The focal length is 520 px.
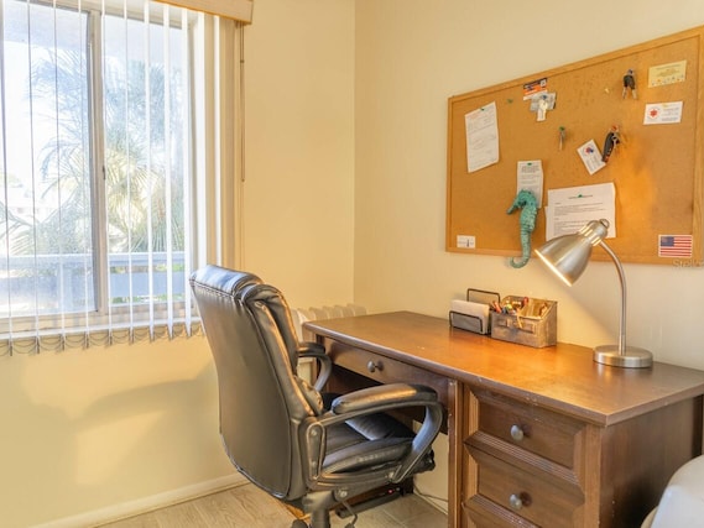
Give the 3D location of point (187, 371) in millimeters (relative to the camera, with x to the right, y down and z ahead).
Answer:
(-738, 482, 2293)

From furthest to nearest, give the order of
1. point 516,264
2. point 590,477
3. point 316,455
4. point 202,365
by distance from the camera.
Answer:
point 202,365
point 516,264
point 316,455
point 590,477

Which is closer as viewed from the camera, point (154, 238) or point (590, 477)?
point (590, 477)

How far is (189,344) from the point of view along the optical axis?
2290 mm

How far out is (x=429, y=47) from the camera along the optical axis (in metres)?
2.25

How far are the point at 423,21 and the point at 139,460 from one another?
2273 millimetres

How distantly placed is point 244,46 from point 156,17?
40cm

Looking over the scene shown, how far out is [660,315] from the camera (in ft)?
5.03

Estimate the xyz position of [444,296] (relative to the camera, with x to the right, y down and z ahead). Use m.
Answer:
(0.40, 0.14, 2.22)

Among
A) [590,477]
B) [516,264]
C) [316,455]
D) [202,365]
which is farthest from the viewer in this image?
[202,365]

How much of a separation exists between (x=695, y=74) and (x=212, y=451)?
7.51 ft

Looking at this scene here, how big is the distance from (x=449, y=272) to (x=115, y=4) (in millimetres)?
1725

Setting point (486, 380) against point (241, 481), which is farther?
point (241, 481)

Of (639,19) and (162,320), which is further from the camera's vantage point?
(162,320)

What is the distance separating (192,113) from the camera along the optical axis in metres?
2.21

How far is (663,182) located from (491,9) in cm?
95

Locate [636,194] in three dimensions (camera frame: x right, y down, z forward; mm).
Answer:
(841, -205, 1560)

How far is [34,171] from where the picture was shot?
1885 mm

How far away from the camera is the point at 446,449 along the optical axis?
2271 millimetres

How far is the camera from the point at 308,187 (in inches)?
102

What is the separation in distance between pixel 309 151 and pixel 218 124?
507mm

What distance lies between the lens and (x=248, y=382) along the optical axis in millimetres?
1444

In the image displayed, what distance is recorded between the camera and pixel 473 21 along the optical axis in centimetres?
206
